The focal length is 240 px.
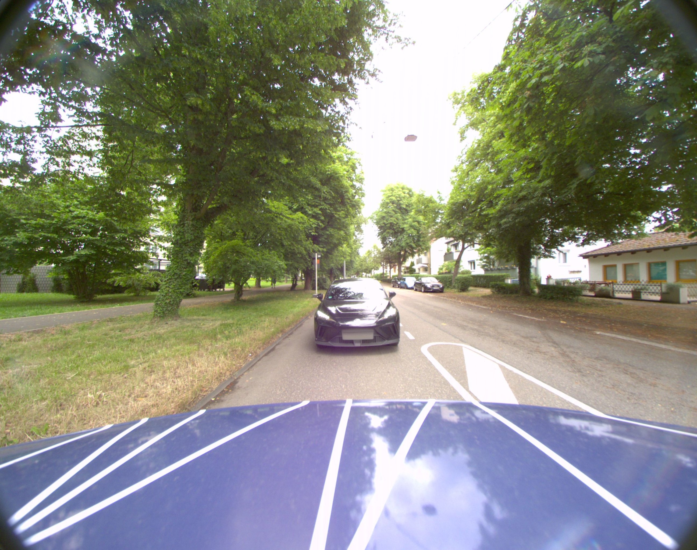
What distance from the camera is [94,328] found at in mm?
7011

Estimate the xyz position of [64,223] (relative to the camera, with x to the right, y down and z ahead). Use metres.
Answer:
(-12.12, -2.32, 10.42)

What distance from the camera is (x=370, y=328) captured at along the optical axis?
4.69m

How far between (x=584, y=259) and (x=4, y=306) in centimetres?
3387

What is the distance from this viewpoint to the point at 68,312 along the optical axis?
9.52 m

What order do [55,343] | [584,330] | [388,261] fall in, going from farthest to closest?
[388,261] > [584,330] > [55,343]

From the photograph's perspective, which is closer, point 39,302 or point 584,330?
point 584,330

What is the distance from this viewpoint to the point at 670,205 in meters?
8.30

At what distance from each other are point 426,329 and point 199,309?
9.90 metres

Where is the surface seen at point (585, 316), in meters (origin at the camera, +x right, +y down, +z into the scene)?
(8.88, 1.45, 9.22)

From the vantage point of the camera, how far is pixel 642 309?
1002 centimetres

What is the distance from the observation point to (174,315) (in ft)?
21.6

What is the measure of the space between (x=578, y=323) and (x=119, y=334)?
1331 cm

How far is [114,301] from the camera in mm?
13815

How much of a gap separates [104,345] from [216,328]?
2285 mm

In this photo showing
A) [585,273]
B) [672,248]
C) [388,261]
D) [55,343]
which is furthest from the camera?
[388,261]

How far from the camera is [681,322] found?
7750 millimetres

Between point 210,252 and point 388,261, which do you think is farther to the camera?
point 388,261

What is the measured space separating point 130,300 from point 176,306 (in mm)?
12082

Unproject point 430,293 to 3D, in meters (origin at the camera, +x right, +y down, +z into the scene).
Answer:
(7.11, 1.37, 21.70)

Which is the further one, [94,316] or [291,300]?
[291,300]

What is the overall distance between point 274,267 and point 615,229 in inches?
621

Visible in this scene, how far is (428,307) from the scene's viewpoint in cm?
1234
